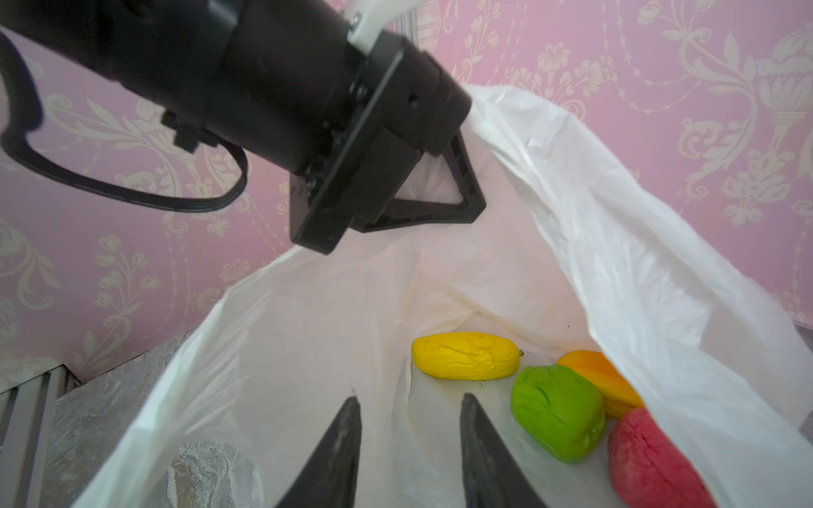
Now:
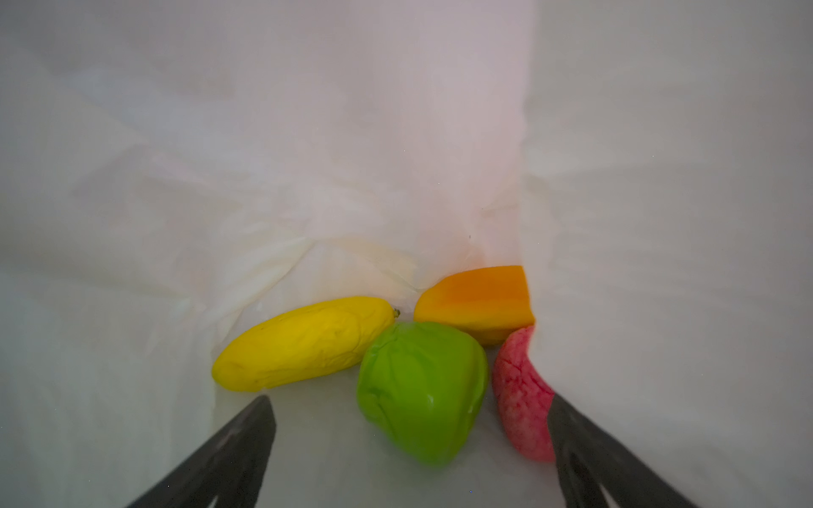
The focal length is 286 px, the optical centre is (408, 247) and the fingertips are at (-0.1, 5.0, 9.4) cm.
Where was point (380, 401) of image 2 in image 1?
[530, 404]
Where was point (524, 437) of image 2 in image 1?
[626, 477]
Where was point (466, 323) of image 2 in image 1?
[599, 386]
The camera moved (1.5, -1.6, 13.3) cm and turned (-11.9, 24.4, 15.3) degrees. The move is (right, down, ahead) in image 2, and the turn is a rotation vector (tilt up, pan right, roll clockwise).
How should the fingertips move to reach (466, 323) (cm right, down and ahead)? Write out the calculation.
In image 1: (599, 386)
Lens distortion: small, but non-square pixels can throw off triangulation
Depth by eye ≈ 20.1 cm
Right of the camera ≈ 4.1 cm
Down from the camera ≈ 5.0 cm
From the fingertips = (right, down, depth) − fingertips = (4.1, 5.0, 20.1) − (-0.1, 5.0, 9.4) = (4.2, 0.0, 10.7) cm
Would closing now pinch that exact spot? no
